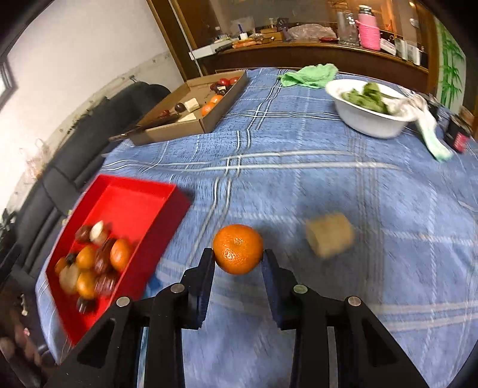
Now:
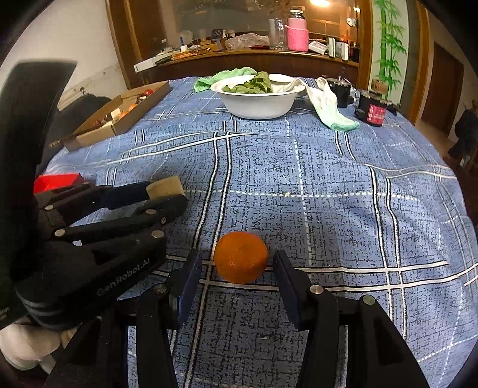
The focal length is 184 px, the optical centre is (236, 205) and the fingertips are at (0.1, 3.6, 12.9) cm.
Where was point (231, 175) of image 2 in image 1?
[379, 212]
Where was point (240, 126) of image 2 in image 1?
[368, 146]
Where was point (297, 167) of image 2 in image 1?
[429, 209]
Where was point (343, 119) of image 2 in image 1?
[442, 148]
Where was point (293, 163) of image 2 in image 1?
[427, 205]
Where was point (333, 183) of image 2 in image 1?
[451, 229]
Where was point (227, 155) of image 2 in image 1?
[373, 187]
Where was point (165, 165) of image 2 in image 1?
[303, 187]
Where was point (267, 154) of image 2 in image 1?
[409, 194]
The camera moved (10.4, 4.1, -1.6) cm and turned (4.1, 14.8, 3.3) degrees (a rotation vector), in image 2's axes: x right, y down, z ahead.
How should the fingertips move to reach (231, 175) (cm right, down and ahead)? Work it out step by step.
In image 1: (379, 212)
Lens distortion: too large to triangulate
Estimated depth ≈ 18.7 cm
Right of the camera = (x − centre x) × depth ÷ focal length = (231 − 236) × 18.7 ÷ 184 = -0.5 cm
Down from the camera = (y − centre y) × depth ÷ focal length = (175 − 205) × 18.7 ÷ 184 = -3.0 cm
From the fingertips = (right, down, depth) − fingertips = (-0.5, -3.0, 18.7) − (0.1, 3.6, 12.9) = (-0.6, -6.6, 5.8) cm
Would the fingertips close on that exact spot? no
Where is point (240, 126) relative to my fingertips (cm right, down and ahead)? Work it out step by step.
In image 1: (368, 146)
Lens distortion: too large to triangulate
Estimated depth ≈ 23.4 cm
Right of the camera ≈ 0.6 cm
Down from the camera ≈ -10.9 cm
From the fingertips = (right, down, depth) − fingertips = (0.6, -10.9, 23.4) − (0.1, 3.6, 12.9) = (0.5, -14.5, 10.5) cm
Would the fingertips close on that exact spot? no
